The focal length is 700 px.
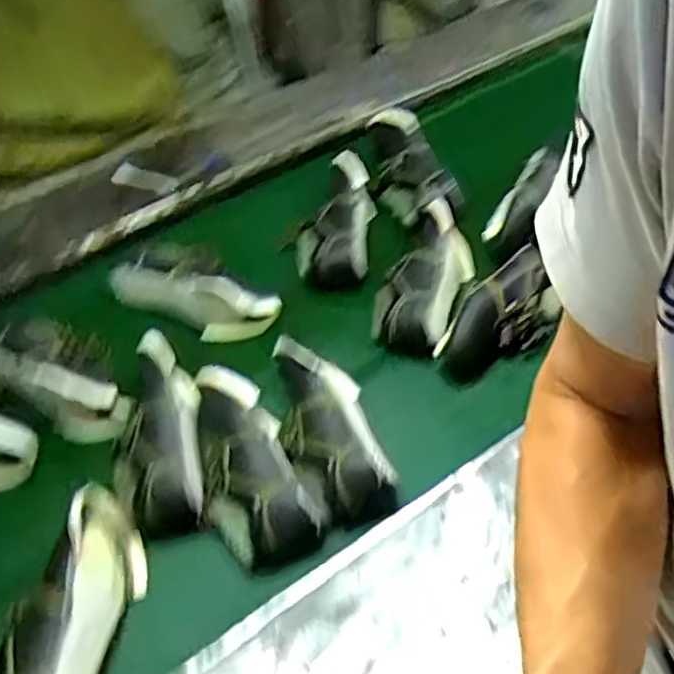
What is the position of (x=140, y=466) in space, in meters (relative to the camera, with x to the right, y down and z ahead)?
(-0.257, 0.170, 0.933)

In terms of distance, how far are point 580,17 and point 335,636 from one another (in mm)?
1635

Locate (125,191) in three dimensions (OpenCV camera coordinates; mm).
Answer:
(-393, -271, 1309)

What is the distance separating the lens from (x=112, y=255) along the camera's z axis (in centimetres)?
128.4

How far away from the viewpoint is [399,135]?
138.0cm

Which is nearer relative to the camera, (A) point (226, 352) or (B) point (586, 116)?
(B) point (586, 116)

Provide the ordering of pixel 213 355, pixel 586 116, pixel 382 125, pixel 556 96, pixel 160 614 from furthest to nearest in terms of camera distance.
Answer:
1. pixel 556 96
2. pixel 382 125
3. pixel 213 355
4. pixel 160 614
5. pixel 586 116

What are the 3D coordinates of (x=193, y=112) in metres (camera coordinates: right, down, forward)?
(-0.414, -0.648, 2.021)

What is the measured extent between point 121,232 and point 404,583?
81.3 centimetres

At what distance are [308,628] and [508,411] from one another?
43.9cm

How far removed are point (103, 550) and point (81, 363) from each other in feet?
1.09

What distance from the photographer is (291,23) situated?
202.2 centimetres

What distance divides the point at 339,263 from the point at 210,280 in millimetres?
223

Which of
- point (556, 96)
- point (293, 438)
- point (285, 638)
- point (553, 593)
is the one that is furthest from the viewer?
point (556, 96)

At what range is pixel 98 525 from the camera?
3.016 ft

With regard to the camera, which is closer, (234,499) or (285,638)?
(285,638)

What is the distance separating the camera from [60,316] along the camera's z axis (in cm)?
130.9

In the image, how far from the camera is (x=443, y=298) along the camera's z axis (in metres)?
1.08

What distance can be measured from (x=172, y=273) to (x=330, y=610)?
604 millimetres

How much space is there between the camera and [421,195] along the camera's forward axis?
1249mm

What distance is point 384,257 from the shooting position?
125.5 centimetres

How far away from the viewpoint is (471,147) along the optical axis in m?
1.55

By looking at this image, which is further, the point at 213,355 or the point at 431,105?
the point at 431,105
